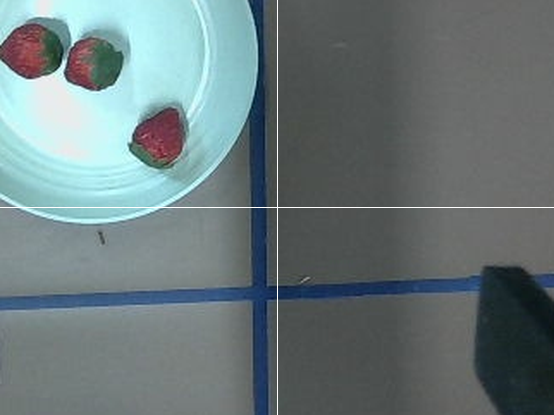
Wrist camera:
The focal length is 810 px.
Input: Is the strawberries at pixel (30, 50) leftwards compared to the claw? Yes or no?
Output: yes
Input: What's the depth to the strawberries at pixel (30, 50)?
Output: 0.453 m
